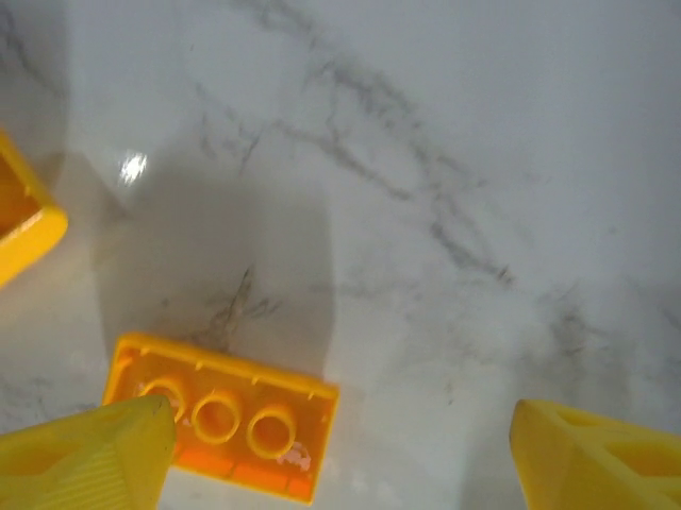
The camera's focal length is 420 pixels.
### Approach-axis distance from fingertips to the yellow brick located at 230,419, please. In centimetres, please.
1.7

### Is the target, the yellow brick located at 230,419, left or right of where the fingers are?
left

